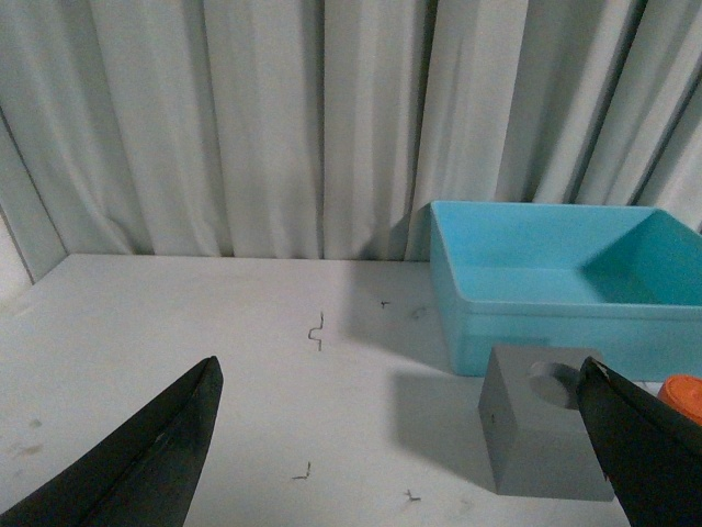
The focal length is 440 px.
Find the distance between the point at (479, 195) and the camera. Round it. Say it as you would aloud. fifty-nine centimetres
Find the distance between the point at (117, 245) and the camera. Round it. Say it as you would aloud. sixty-six centimetres
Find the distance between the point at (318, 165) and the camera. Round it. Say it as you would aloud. fifty-eight centimetres
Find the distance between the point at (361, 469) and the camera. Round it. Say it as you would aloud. thirty-seven centimetres
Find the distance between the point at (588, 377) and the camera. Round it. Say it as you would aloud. ten centimetres
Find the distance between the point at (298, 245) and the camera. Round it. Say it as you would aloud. sixty-five centimetres
